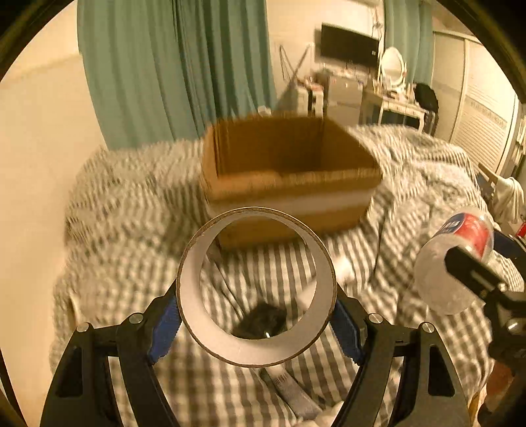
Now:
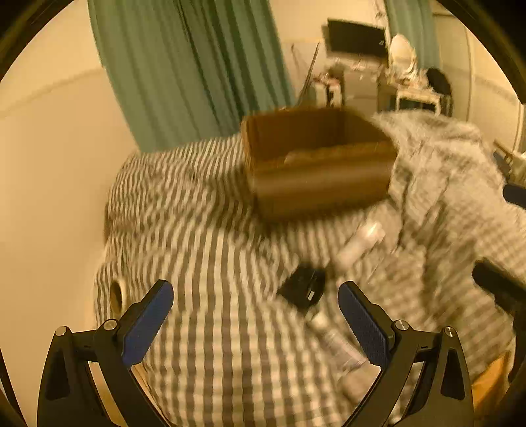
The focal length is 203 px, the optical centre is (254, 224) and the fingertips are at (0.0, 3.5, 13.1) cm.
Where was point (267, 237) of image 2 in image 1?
[224, 267]
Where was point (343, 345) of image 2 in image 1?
[301, 394]
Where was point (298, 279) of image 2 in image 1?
[254, 320]
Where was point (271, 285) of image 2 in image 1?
[224, 325]
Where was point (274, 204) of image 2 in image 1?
[231, 232]
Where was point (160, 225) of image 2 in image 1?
[110, 248]
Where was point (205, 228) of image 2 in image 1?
[156, 255]
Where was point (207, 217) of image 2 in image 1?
[159, 241]
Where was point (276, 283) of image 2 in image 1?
[231, 321]
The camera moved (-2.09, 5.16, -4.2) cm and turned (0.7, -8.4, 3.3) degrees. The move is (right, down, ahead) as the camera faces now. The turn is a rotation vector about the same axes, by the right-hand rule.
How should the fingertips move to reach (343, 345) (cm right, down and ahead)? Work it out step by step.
Match in image 1: (301, 394)
Lens distortion: too large to triangulate
Depth ≈ 20.4 cm
Right of the camera ≈ 11.2 cm
Down from the camera ≈ 15.1 cm
From the fingertips = (right, down, depth) - fingertips = (11.2, 15.1, 20.4) - (0.0, 3.5, 13.1) = (11.2, 11.6, 7.3) cm
Would closing now pinch that exact spot? no
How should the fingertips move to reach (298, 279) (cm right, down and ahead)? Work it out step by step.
Match in image 1: (254, 320)
Lens distortion: too large to triangulate
Depth ≈ 29.6 cm
Right of the camera ≈ 6.6 cm
Down from the camera ≈ 8.3 cm
From the fingertips = (right, down, depth) - fingertips = (6.6, 8.3, 29.6) - (0.0, 3.5, 13.1) = (6.6, 4.8, 16.5) cm
Would closing now pinch that exact spot? no
